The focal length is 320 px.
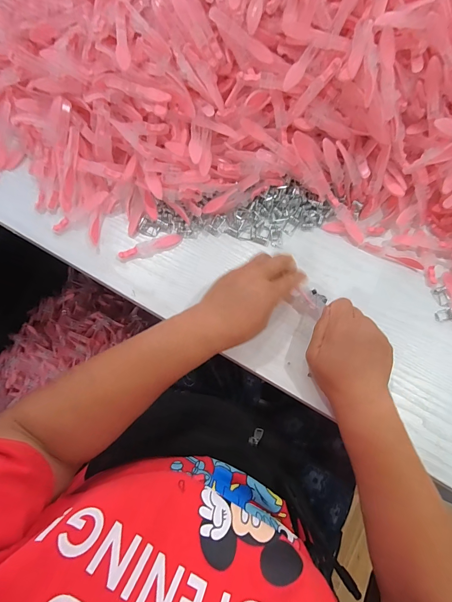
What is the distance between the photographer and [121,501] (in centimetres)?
25.1

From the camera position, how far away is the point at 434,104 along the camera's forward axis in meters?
0.368

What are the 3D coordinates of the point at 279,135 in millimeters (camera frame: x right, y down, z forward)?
(65, -193, 397)

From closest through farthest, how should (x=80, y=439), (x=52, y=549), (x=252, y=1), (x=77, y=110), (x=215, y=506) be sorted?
1. (x=52, y=549)
2. (x=215, y=506)
3. (x=80, y=439)
4. (x=252, y=1)
5. (x=77, y=110)

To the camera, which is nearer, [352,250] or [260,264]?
[260,264]

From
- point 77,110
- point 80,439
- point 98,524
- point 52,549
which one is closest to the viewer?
point 52,549

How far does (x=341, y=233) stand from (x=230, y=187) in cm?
15.3

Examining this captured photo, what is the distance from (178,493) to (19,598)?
0.128m

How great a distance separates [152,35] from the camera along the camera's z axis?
390mm

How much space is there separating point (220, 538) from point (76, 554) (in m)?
0.109

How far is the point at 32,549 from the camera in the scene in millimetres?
197

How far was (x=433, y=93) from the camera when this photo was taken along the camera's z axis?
0.366 m

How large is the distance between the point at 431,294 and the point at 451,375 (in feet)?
0.330

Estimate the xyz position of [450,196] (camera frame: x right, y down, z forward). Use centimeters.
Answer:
(27.1, -12.4, 38.4)

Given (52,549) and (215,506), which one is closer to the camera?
(52,549)

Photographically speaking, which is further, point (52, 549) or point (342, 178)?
point (342, 178)

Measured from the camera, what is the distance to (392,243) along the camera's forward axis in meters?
0.413

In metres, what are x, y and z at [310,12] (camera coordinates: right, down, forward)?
(0.091, -0.303, 0.363)

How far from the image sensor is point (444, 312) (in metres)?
0.382

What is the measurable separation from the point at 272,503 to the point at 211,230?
337mm

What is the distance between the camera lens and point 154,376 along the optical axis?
12.55 inches

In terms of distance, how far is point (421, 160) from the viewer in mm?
381

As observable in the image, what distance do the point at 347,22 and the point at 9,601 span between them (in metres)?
0.562
